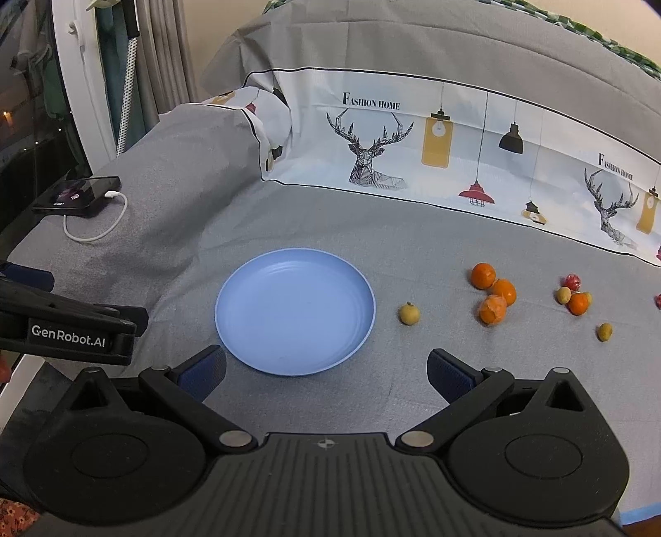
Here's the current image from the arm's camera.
Out of the plate @ x=248, y=331 and the sheet @ x=413, y=248, which is closer in?
A: the plate
B: the sheet
A

Out of the surface at x=518, y=395 and the surface at x=342, y=295, which is closer in?
A: the surface at x=518, y=395
B: the surface at x=342, y=295
A

Out of the surface at x=179, y=329 and the surface at x=78, y=293, which is closer in?
A: the surface at x=78, y=293
B: the surface at x=179, y=329
A

Out of the surface at x=403, y=345 and the surface at x=236, y=248, which is closer in?
A: the surface at x=236, y=248
B: the surface at x=403, y=345
B

Compute the depth of the surface at x=507, y=253 in camera coordinates.
A: 974 mm
B: 230 mm
C: 473 mm
D: 2005 mm
C

